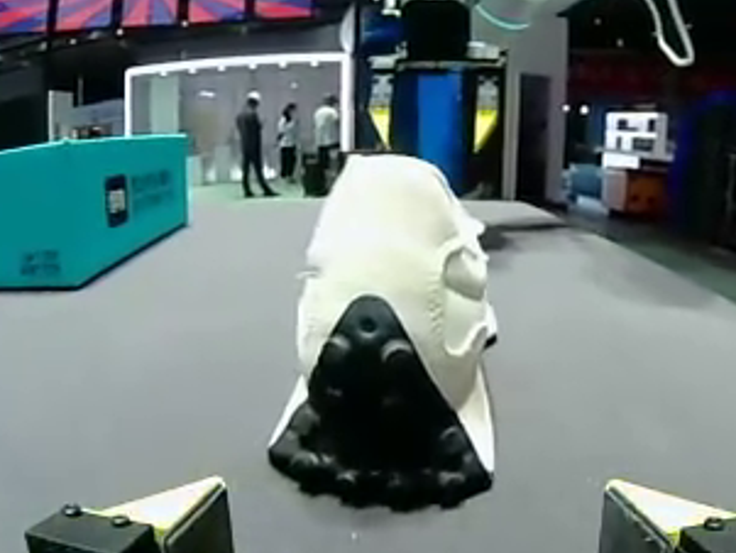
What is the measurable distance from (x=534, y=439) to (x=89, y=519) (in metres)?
0.196

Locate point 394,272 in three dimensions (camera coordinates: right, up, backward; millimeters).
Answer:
(9, 1, -169)

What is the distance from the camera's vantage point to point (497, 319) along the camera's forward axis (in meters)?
0.377

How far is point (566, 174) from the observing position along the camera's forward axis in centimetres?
613.9

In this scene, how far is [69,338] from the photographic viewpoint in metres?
0.341

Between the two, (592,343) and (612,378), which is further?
(592,343)

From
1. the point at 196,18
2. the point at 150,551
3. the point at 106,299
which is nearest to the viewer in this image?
the point at 150,551

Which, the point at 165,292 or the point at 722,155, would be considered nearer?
the point at 165,292

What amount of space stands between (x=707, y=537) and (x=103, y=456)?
232 mm

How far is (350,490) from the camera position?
0.593 ft

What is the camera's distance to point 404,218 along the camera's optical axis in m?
0.172

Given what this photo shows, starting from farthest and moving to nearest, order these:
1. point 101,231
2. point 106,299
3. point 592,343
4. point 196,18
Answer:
point 196,18, point 101,231, point 106,299, point 592,343

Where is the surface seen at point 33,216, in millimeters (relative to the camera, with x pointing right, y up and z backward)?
(-333, 62, -432)

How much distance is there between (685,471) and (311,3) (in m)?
6.272

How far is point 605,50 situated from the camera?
5.821 metres

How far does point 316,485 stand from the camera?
7.53 inches

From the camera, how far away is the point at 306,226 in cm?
76.2

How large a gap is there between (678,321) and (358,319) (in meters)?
0.321

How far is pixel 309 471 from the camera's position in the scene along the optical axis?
7.35 inches

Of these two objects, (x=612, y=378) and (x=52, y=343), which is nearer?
(x=612, y=378)

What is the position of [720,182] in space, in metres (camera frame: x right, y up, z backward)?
(3.362, 0.974, -4.119)

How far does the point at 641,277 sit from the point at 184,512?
516 millimetres

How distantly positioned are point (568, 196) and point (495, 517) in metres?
6.568
